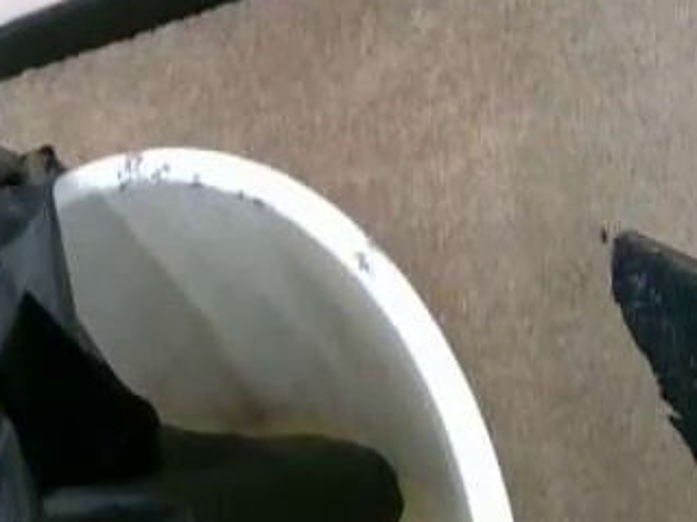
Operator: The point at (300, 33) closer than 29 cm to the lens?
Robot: no
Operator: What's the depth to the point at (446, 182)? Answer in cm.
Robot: approx. 54 cm
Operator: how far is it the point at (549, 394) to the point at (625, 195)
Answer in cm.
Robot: approx. 12 cm
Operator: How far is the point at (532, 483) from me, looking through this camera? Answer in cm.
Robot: approx. 46 cm
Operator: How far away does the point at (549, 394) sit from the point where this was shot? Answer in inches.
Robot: approx. 19 in
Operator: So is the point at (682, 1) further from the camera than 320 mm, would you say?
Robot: yes
